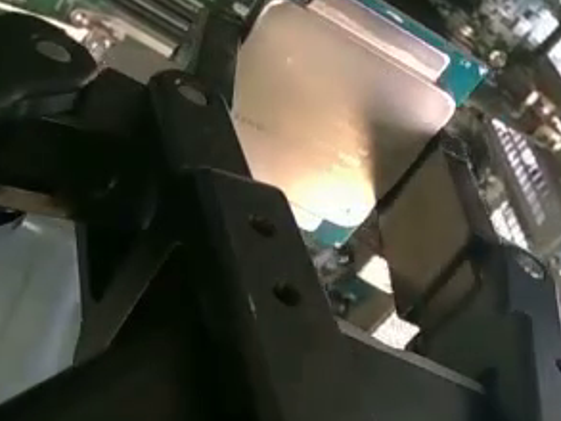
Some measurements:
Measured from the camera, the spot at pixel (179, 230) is 9 centimetres away.
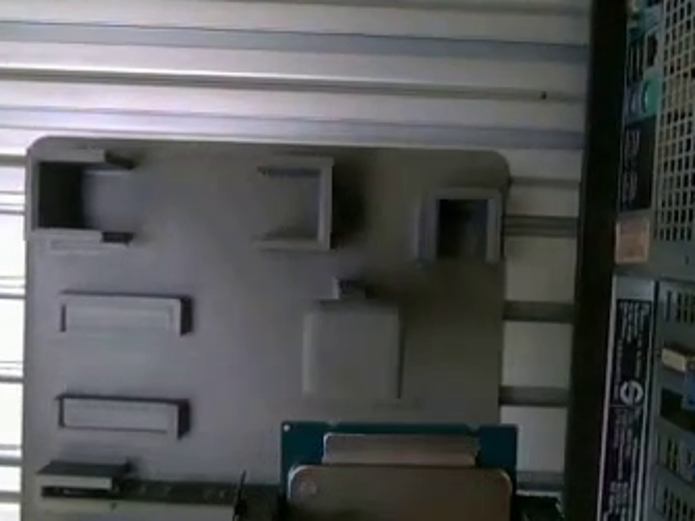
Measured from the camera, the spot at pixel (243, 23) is 38 centimetres away.
